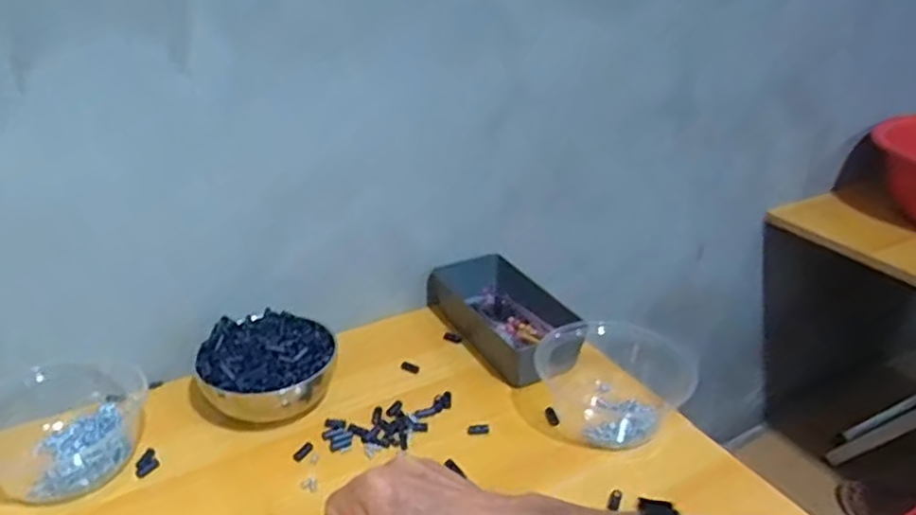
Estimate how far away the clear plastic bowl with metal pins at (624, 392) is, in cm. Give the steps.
Endpoints: (535, 370), (697, 370)
True size ≈ 15.2 cm
Size in pixels = 697 - 535 = 162 px
Focal length ≈ 680 px
Distance from the camera = focal length * true size / size in pixels = 680 * 15.2 / 162 = 63.8 cm
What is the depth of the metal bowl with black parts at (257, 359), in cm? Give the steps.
Endpoints: (193, 364), (335, 364)
True size ≈ 13.3 cm
Size in pixels = 335 - 193 = 142 px
Distance from the camera = focal length * true size / size in pixels = 680 * 13.3 / 142 = 63.7 cm
